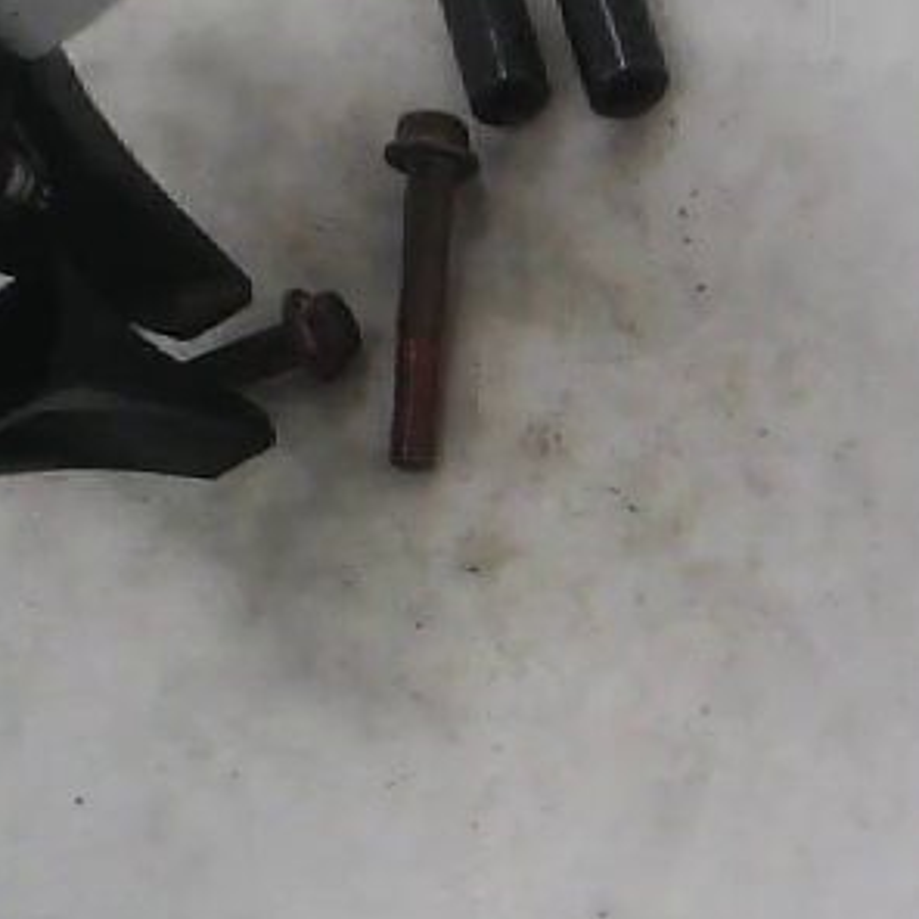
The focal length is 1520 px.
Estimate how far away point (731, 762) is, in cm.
30.5
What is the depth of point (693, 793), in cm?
30.6
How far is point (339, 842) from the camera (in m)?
0.322
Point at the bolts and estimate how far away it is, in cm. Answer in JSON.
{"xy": [423, 287], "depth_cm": 32.2}
